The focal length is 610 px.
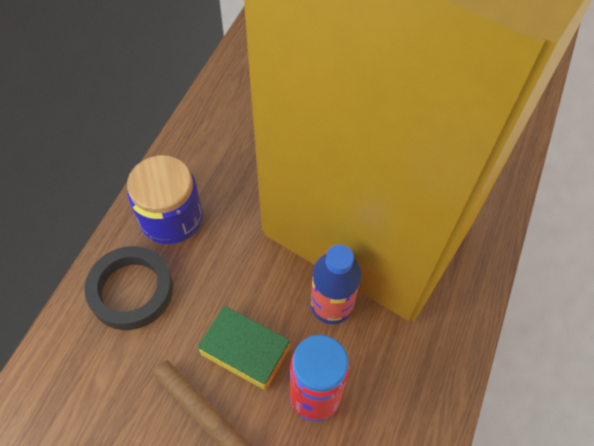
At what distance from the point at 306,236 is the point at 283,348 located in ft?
0.464

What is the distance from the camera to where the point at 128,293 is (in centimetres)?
79.3

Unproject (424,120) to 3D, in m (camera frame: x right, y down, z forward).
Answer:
(0.100, -0.081, 0.478)

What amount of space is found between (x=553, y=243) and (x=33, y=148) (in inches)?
54.95

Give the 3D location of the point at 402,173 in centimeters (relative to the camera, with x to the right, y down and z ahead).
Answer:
(9.5, -4.5, 54.8)

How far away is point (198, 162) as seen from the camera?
89.7 cm

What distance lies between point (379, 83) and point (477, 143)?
0.089 metres

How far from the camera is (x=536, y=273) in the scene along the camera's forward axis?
1.706 meters

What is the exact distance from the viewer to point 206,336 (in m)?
0.733

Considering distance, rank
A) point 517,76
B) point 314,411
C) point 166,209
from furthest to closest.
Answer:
point 166,209 → point 314,411 → point 517,76

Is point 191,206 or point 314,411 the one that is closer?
point 314,411

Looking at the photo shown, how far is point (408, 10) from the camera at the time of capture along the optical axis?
0.406 meters

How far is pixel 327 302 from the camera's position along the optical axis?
2.346 feet

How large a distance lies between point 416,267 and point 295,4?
1.052 ft

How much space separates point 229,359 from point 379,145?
1.088 ft

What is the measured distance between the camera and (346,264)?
0.665 meters

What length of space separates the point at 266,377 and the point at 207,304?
135mm

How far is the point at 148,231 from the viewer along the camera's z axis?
31.61 inches

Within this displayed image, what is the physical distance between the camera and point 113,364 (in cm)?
74.6

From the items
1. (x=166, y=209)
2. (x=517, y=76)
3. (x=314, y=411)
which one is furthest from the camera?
(x=166, y=209)

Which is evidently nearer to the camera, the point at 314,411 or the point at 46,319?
the point at 314,411

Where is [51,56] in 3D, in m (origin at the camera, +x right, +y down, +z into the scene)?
(-0.442, -0.299, 1.092)

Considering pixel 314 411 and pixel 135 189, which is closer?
pixel 314 411
